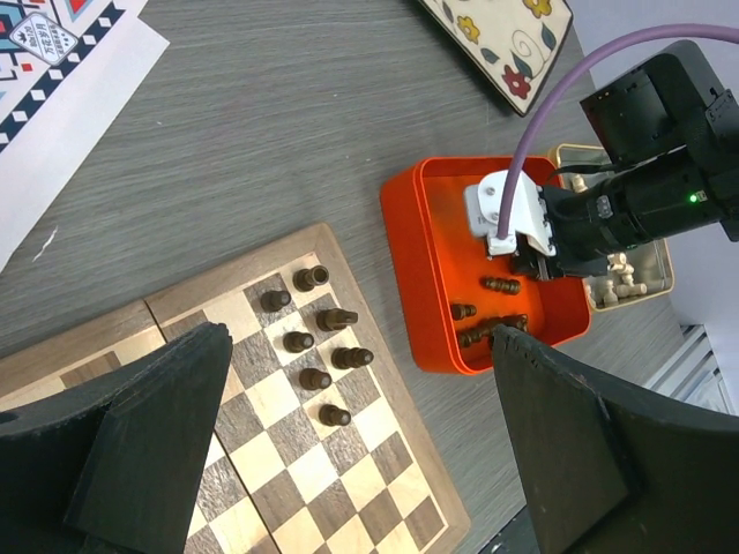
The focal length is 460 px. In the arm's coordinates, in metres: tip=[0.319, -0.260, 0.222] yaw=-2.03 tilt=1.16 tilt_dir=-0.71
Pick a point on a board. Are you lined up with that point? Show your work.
Board: pixel (291, 484)
Going straight down, the gripper lands at: (219, 359)
Offset right in the picture ≈ 0.048 m
Offset up in the picture ≈ -0.084 m
Picture right, in the arm's axes = (cos(yaw), sin(yaw)) = (cos(-2.03), sin(-2.03)) = (-0.443, -0.896)
Picture up, in the arm's axes = (-sin(yaw), cos(yaw)) = (0.896, -0.443)
Move = offset right * picture right + offset up * picture up = 0.048 * (-0.443, -0.896) + (-0.084) * (0.896, -0.443) = (-0.097, -0.006) m
New position = tip + move = (0.319, -0.260) + (-0.097, -0.006) = (0.222, -0.266) m
Length of the move = sqrt((-0.097)^2 + (-0.006)^2) = 0.097 m
Lined up (within 0.02 m)? 0.097 >= 0.02, so no
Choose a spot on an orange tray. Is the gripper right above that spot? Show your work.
Orange tray: pixel (434, 259)
Going straight down, the gripper lands at: (219, 359)
Offset right in the picture ≈ 0.150 m
Offset up in the picture ≈ 0.080 m
Picture right, in the arm's axes = (cos(yaw), sin(yaw)) = (cos(-2.03), sin(-2.03)) = (-0.443, -0.896)
Picture up, in the arm's axes = (-sin(yaw), cos(yaw)) = (0.896, -0.443)
Move = offset right * picture right + offset up * picture up = 0.150 * (-0.443, -0.896) + 0.080 * (0.896, -0.443) = (0.005, -0.170) m
New position = tip + move = (0.319, -0.260) + (0.005, -0.170) = (0.324, -0.430) m
Length of the move = sqrt(0.005^2 + (-0.170)^2) = 0.170 m
Lined up (within 0.02 m)? 0.170 >= 0.02, so no
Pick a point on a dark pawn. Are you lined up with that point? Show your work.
Dark pawn: pixel (331, 416)
Going straight down, the gripper lands at: (219, 359)
Offset right in the picture ≈ 0.070 m
Offset up in the picture ≈ -0.039 m
Picture right, in the arm's axes = (cos(yaw), sin(yaw)) = (cos(-2.03), sin(-2.03)) = (-0.443, -0.896)
Picture up, in the arm's axes = (-sin(yaw), cos(yaw)) = (0.896, -0.443)
Move = offset right * picture right + offset up * picture up = 0.070 * (-0.443, -0.896) + (-0.039) * (0.896, -0.443) = (-0.066, -0.045) m
New position = tip + move = (0.319, -0.260) + (-0.066, -0.045) = (0.253, -0.305) m
Length of the move = sqrt((-0.066)^2 + (-0.045)^2) = 0.080 m
Lined up (within 0.02 m)? 0.080 >= 0.02, so no
